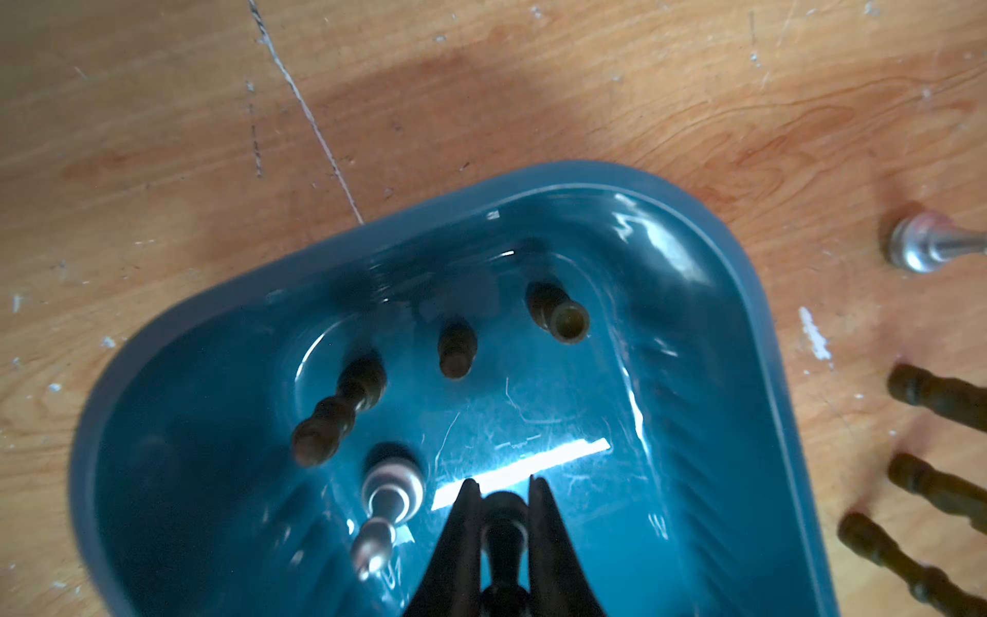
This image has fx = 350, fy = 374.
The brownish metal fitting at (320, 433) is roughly 1.2 centimeters across.
